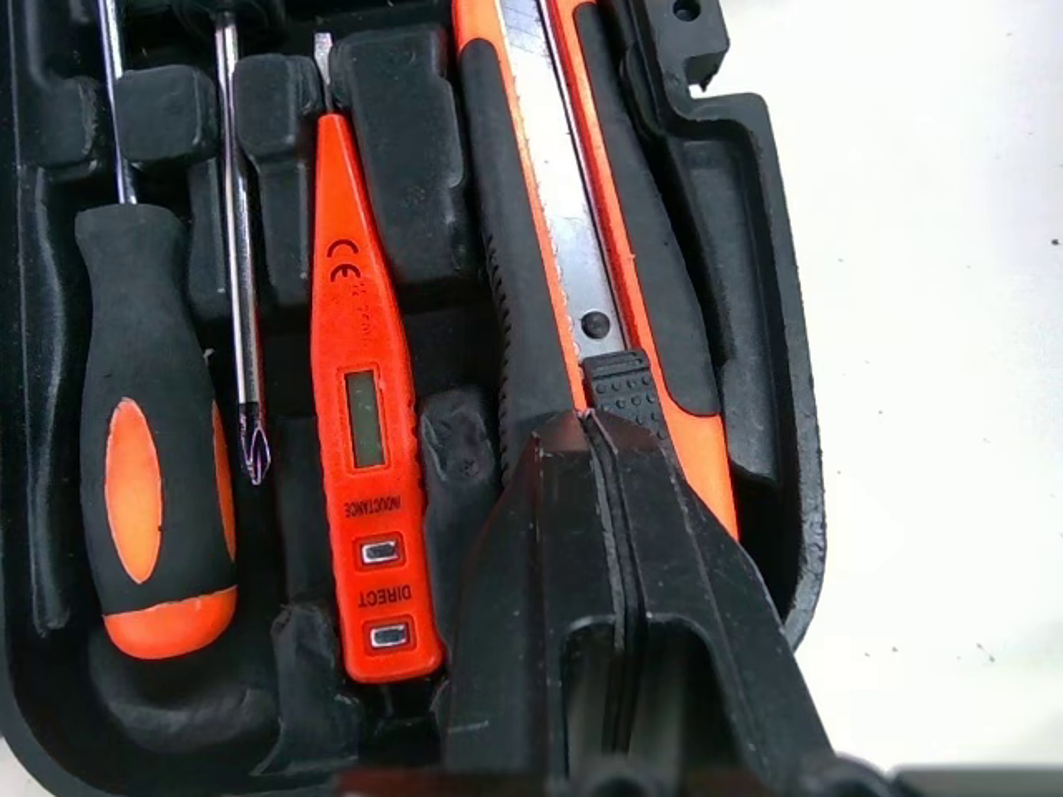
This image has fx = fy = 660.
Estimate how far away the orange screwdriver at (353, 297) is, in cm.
12.0
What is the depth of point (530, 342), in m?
0.105
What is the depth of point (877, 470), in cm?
12.4
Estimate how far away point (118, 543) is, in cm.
10.1
